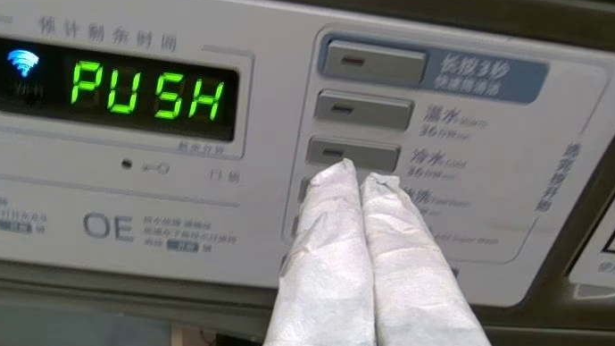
Prompt: Distance of the spot at x=368, y=4 from the lens? Reply in plain English.
Response: Approximately 152 millimeters.

Prompt: Quick one: the spot at x=223, y=279 nearer the lens than the spot at x=366, y=162? (Y/N)
Response: N

Prompt: From the camera, how far is the spot at x=132, y=217? Reply in plain English.
Response: About 184 millimeters.

Prompt: Nearer to camera: the spot at x=532, y=60, or the spot at x=392, y=201? Reply in plain English.
Response: The spot at x=392, y=201 is closest.

Prompt: camera to the spot at x=164, y=108 distance pls
Reply in plain English.
Response: It's roughly 164 millimeters from the lens.

Prompt: Give me the direct distance from the spot at x=368, y=4 to the spot at x=164, y=108. Reply in plain English.
Response: About 62 millimeters.

